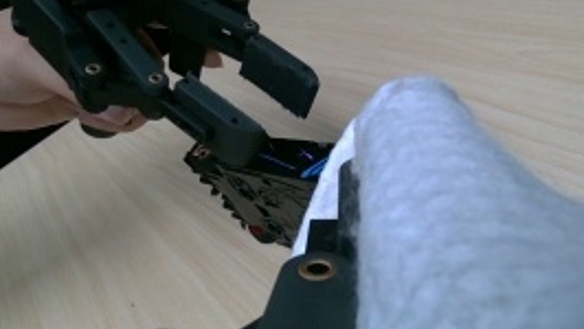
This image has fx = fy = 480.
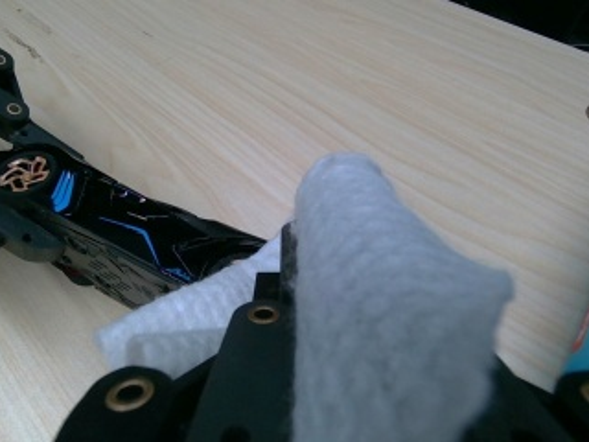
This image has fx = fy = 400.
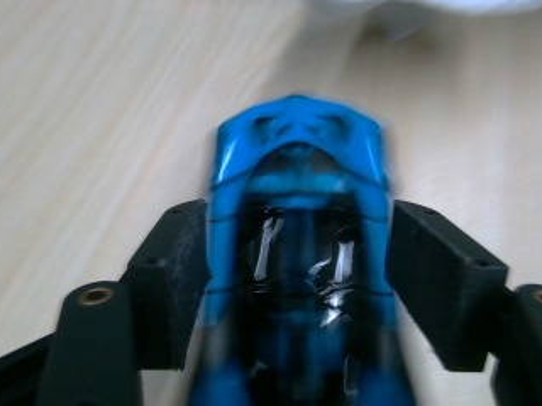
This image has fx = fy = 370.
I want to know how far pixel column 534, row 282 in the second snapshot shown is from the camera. 19.9 centimetres
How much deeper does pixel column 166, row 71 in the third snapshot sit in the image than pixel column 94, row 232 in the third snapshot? 3.8 centimetres
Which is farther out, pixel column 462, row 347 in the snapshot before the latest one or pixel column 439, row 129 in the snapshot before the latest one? Pixel column 439, row 129 in the snapshot before the latest one
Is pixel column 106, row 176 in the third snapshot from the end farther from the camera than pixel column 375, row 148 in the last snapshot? Yes
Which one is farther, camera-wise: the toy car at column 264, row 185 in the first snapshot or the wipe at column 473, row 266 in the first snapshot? The toy car
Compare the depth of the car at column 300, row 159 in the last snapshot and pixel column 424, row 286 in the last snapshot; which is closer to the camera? Pixel column 424, row 286 in the last snapshot
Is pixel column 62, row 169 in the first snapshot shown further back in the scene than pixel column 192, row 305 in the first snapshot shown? Yes
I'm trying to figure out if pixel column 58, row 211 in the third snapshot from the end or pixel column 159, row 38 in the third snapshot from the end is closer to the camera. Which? Pixel column 159, row 38 in the third snapshot from the end
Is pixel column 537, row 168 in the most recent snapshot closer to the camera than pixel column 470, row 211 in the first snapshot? No
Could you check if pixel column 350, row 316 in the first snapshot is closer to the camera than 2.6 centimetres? No
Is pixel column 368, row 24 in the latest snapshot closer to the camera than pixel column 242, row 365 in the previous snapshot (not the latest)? No
